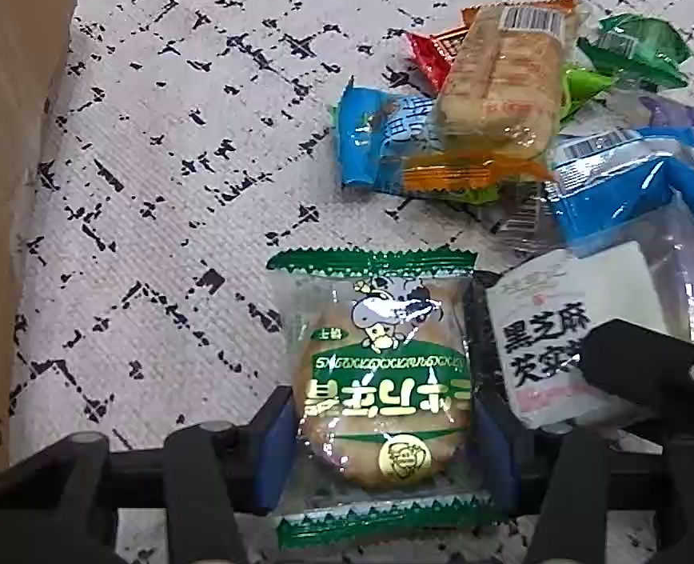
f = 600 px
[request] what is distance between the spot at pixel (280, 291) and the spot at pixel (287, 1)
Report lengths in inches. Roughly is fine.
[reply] 6 in
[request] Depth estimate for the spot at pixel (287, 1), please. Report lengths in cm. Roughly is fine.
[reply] 25 cm
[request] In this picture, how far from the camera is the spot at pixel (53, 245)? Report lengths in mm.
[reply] 186 mm
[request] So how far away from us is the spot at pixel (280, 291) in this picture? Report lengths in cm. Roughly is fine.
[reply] 18 cm
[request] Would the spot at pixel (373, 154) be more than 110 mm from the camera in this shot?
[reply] Yes
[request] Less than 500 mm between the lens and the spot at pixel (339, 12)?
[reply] Yes
